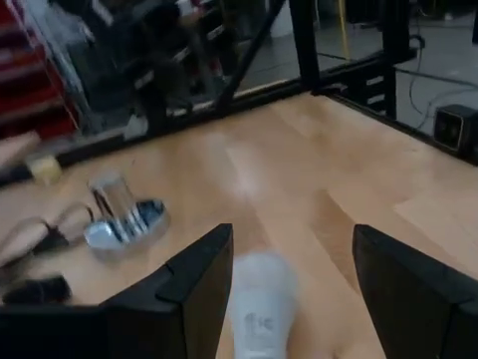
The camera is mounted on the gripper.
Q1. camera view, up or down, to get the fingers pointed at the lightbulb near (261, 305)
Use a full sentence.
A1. To point right at the lightbulb near (261, 305), the image-frame shift for the gripper is down.

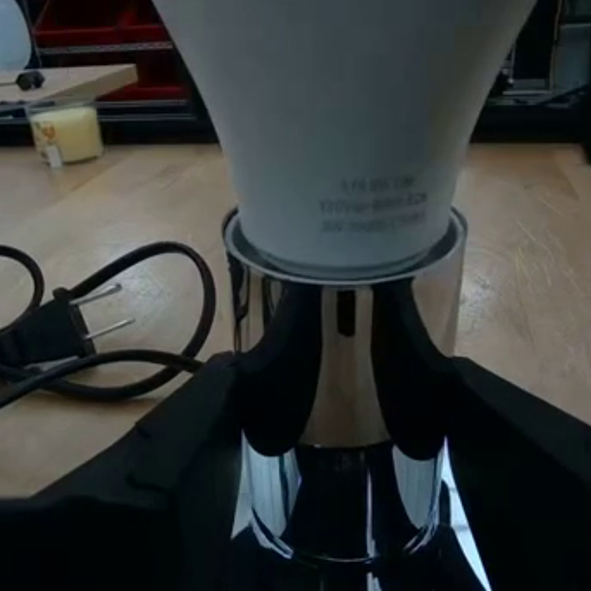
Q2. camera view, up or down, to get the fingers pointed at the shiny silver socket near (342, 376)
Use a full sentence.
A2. To point right at the shiny silver socket near (342, 376), the image-frame shift for the gripper is up.

